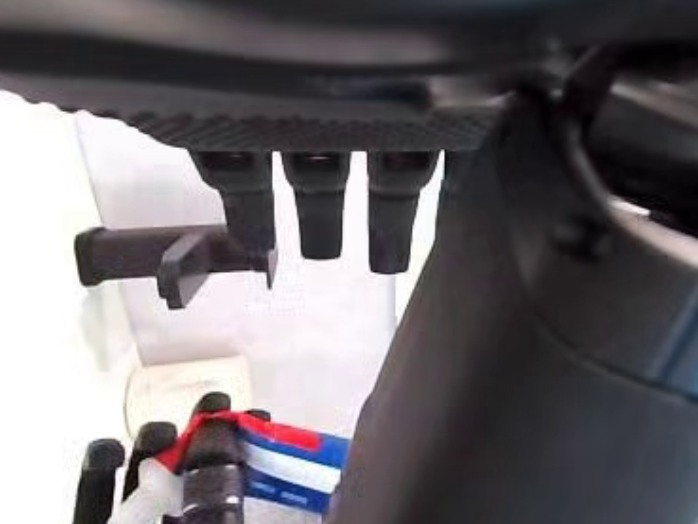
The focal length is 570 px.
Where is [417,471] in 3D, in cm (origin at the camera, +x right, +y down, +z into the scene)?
(0.9, 2.6, 7.2)

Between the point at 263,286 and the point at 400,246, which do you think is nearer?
the point at 400,246

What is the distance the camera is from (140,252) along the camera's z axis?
51.9cm

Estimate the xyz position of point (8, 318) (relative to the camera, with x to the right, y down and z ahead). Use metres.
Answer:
(-0.298, 0.049, 0.513)

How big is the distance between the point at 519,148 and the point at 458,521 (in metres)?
0.044

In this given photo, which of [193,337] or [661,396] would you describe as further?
[193,337]

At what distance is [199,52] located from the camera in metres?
0.053

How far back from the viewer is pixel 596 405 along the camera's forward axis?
0.056 meters

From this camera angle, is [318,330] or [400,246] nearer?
[400,246]

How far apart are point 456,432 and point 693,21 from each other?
0.157ft

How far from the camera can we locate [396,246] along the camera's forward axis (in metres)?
0.172

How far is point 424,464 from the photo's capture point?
0.232 feet

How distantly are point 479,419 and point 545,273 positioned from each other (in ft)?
0.063

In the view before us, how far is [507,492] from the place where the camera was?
0.208 feet

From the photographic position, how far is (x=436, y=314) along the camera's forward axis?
6.9 centimetres

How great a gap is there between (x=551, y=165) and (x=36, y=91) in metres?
0.054

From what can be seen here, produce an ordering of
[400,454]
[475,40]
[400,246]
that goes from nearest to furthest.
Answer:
1. [475,40]
2. [400,454]
3. [400,246]

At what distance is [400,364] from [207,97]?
0.135 feet

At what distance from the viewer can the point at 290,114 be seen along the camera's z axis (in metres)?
0.064

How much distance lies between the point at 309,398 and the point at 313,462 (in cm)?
52.3

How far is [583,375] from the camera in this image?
0.181 feet

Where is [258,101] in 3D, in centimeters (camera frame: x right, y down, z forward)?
(-0.9, -1.7, 6.0)

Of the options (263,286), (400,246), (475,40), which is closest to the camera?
(475,40)
